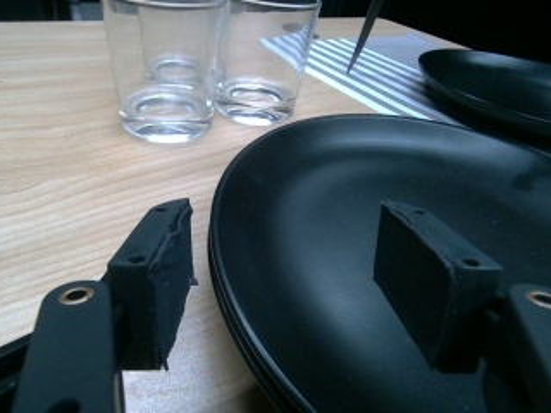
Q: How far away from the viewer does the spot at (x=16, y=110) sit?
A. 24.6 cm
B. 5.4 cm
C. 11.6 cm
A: A.
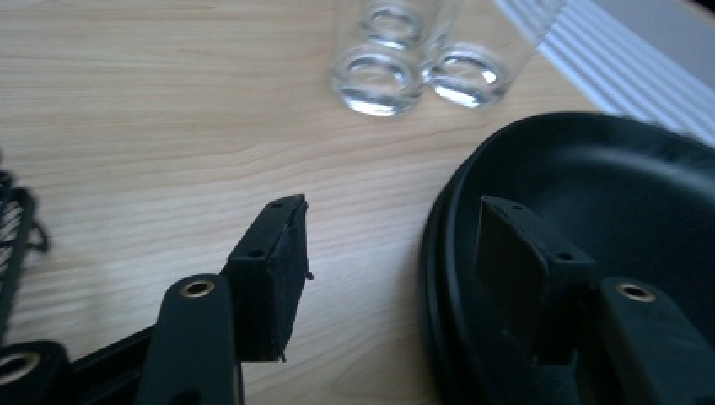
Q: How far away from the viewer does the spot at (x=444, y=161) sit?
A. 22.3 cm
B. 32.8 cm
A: A.
